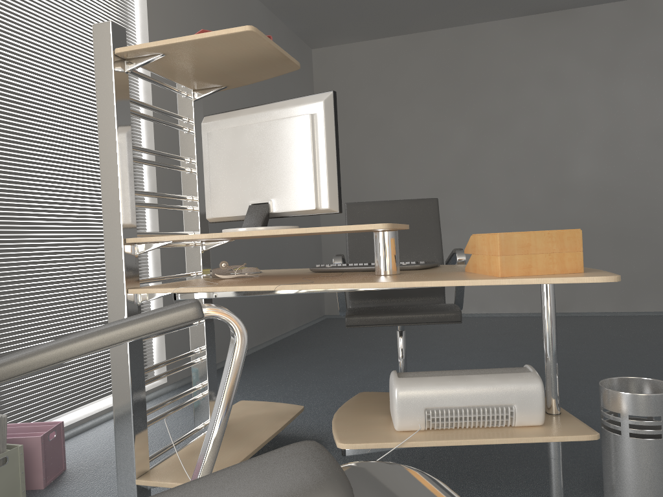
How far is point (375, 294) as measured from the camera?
2.89m

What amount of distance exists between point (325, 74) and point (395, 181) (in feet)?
4.69

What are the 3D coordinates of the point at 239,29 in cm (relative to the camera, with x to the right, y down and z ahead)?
(-26, -63, 164)

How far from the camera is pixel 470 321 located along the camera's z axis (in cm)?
557

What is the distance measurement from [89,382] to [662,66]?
5506mm

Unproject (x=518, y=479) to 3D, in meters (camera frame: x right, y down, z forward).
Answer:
(0.64, 0.79, 1.96)

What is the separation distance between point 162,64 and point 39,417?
173cm

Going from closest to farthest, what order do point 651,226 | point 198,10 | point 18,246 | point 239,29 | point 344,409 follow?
point 239,29 < point 344,409 < point 18,246 < point 198,10 < point 651,226

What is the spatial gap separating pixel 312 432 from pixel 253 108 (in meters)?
1.46

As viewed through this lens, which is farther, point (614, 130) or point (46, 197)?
point (614, 130)

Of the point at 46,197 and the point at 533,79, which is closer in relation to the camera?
the point at 46,197

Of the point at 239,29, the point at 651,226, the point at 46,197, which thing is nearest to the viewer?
the point at 239,29

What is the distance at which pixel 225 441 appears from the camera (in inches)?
82.3

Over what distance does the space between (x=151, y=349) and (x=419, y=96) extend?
13.0 feet

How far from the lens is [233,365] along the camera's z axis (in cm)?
66

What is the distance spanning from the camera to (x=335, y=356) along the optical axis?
4210mm

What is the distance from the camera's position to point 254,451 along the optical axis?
199 centimetres

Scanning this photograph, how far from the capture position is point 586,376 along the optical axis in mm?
3298

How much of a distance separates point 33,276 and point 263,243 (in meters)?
2.42

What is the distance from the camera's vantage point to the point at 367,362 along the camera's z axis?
13.0 ft

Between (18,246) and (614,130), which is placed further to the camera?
(614,130)

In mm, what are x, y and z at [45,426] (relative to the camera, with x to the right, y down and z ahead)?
(-1103, 688, 2215)

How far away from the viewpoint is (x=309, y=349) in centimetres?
457
